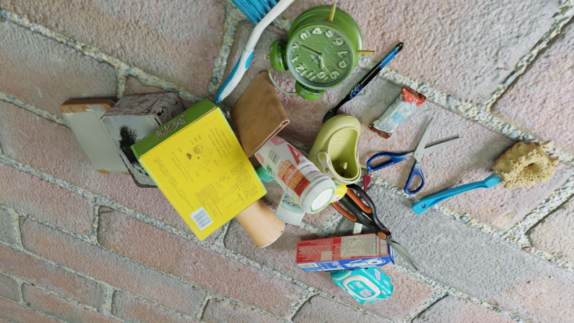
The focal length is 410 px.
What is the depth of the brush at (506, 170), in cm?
72.0
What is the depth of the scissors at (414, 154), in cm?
72.8
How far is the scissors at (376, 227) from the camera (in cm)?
81.1
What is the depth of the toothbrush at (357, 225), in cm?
82.3
